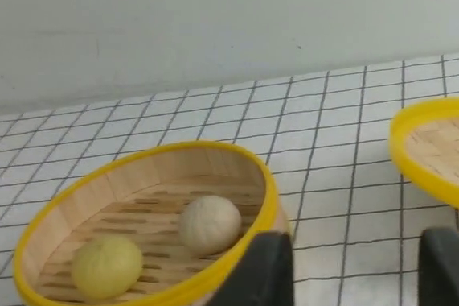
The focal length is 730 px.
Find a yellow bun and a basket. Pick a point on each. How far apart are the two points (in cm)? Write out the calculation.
Yellow bun: at (109, 257), depth: about 58.1 cm
Basket: at (127, 200), depth: about 70.6 cm
Difference across the image: about 3.3 cm
Depth difference = 70.6 - 58.1 = 12.5 cm
Distance = sqrt(difference across the image^2 + depth difference^2) = sqrt(3.3^2 + 12.5^2) = 12.9 cm
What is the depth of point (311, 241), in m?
0.64
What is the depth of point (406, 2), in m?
0.88
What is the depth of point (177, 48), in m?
0.95
